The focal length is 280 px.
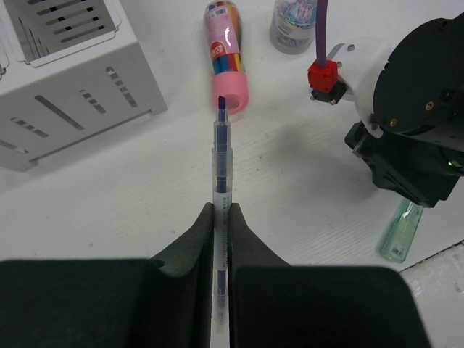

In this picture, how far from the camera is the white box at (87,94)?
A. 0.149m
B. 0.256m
B
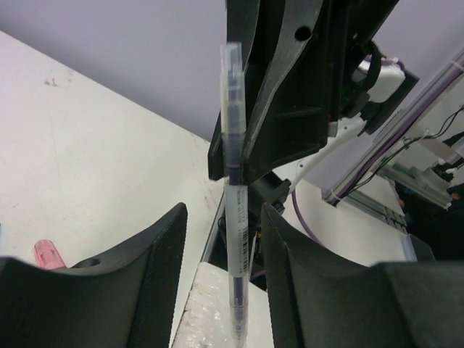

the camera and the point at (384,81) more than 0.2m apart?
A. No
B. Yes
B
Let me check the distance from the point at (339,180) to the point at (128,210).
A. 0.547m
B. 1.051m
A
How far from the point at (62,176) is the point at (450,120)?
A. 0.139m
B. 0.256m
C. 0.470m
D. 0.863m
D
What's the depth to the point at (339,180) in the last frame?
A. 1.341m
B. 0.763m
B
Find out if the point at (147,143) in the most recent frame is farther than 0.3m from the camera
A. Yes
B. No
A
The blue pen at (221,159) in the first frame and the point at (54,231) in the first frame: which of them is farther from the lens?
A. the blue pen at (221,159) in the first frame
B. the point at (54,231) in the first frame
B
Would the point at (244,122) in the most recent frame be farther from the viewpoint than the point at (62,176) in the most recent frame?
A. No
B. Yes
A
